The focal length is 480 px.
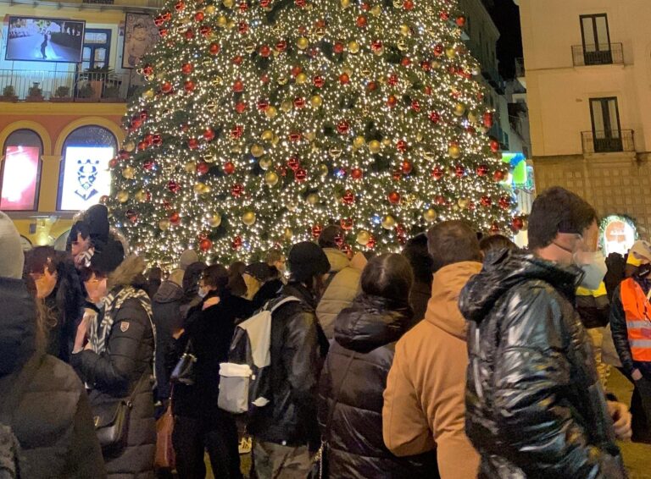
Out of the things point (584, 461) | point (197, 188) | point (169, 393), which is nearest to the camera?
point (584, 461)

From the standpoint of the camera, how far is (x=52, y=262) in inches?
116

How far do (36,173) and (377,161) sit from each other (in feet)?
48.6

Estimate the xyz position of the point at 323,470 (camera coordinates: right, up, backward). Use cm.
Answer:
(-1, -120, -249)

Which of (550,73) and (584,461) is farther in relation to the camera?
(550,73)

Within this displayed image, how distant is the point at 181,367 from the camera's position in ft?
12.0

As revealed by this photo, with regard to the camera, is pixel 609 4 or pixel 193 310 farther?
pixel 609 4

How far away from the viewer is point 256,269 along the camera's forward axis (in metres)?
5.45

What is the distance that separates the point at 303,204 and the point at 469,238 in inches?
251

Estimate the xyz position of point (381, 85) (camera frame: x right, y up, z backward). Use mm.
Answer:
(1033, 2879, -8953)

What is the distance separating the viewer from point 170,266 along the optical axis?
361 inches

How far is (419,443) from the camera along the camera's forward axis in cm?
205

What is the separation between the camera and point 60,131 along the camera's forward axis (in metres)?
18.1

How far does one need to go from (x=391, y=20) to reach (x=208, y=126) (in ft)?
13.4

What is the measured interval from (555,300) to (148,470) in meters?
2.37

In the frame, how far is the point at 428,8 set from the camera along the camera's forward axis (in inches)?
387

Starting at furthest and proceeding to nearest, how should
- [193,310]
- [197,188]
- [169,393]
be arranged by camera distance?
[197,188]
[169,393]
[193,310]

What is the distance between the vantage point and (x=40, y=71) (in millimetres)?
19250

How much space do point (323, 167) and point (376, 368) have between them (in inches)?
260

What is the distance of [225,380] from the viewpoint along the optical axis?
303 cm

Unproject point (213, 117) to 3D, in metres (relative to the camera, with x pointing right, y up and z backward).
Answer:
(-2.17, 2.37, -9.31)

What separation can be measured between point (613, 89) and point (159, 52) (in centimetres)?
1639

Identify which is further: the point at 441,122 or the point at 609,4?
the point at 609,4
